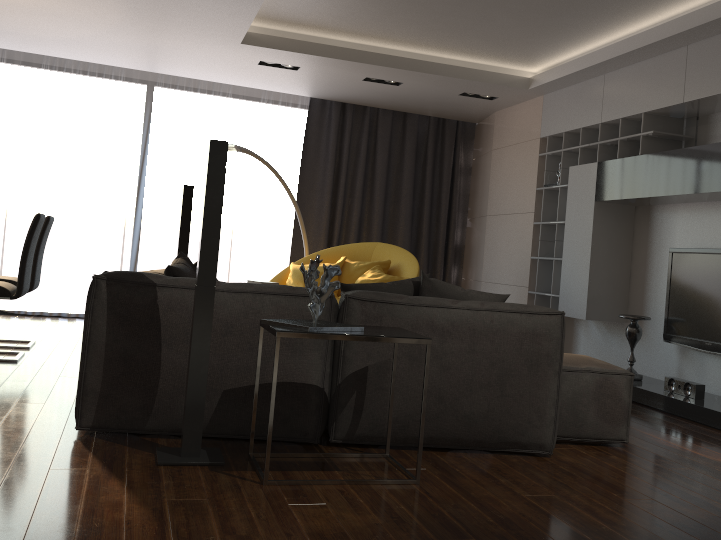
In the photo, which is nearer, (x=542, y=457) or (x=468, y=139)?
(x=542, y=457)

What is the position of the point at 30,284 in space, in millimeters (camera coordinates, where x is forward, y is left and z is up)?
(6577, 2347, -97)

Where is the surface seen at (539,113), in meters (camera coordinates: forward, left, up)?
(8.09, -1.68, 1.47)

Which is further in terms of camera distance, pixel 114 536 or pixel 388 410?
pixel 388 410

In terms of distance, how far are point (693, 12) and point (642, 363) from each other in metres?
2.76

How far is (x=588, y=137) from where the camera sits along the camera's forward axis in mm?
7267

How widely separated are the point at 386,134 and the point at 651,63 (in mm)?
3984

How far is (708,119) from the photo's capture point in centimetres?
615

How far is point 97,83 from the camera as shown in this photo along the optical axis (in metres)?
9.20

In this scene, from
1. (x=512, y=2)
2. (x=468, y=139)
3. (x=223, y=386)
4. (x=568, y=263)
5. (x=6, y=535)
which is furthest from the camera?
(x=468, y=139)

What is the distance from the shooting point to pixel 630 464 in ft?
13.1

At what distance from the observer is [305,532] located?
9.06 feet

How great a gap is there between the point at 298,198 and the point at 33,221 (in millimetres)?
3909

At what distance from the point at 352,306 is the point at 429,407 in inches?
22.3

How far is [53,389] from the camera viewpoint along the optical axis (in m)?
4.99

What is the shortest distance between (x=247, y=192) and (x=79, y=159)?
1718 mm

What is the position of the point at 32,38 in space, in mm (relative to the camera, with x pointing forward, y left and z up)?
(7864, 2823, 2011)

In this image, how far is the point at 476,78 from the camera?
7726 millimetres

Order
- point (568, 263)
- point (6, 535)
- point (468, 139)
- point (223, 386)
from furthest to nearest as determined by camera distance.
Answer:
point (468, 139), point (568, 263), point (223, 386), point (6, 535)

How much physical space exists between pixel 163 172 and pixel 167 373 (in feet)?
19.4

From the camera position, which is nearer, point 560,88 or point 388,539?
point 388,539

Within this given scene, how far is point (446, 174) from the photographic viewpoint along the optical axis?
10.0 m

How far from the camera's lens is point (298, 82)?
8.64m
